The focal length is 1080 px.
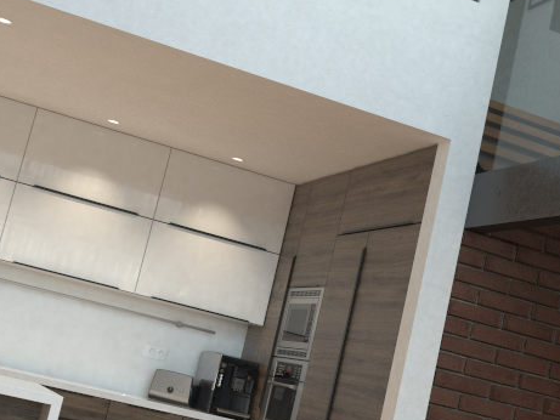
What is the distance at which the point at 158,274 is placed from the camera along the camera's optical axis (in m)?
6.70

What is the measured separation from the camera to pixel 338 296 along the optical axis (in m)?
5.88

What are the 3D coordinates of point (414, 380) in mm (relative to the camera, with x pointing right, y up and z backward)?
(617, -780, -4936)

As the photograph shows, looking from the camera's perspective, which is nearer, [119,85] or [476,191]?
[476,191]

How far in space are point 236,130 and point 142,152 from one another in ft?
3.28

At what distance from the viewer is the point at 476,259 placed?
16.7 feet

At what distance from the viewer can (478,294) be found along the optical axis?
510cm

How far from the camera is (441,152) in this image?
516 centimetres

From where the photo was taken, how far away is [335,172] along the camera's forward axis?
253 inches

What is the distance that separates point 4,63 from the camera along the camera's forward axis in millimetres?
5662

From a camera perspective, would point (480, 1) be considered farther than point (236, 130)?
No

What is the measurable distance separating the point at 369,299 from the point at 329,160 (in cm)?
100

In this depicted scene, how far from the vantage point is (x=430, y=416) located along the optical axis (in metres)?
4.95

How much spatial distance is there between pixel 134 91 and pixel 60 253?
54.1 inches

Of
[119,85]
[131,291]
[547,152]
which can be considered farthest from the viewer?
[131,291]

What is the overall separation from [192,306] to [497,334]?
89.8 inches

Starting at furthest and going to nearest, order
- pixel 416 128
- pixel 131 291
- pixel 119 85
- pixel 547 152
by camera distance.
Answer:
pixel 131 291
pixel 119 85
pixel 416 128
pixel 547 152

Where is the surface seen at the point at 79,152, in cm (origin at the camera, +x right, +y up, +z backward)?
(-123, 35, -659)

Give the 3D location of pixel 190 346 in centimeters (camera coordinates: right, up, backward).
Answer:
(-59, -89, -705)

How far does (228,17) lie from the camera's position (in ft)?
15.7

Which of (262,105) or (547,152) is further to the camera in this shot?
(262,105)

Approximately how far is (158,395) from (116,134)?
1.66 meters

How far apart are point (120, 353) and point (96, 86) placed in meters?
1.98
